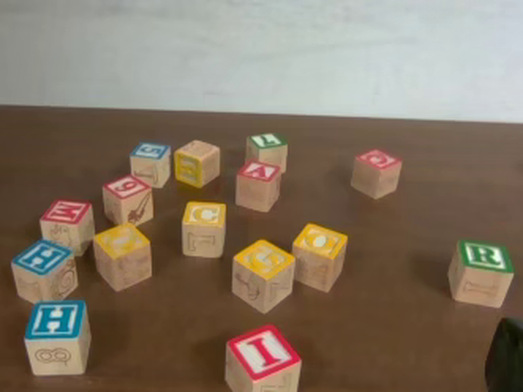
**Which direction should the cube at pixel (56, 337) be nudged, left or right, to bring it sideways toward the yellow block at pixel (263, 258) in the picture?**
Right.

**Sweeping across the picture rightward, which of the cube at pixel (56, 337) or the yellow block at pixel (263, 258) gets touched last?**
The yellow block.

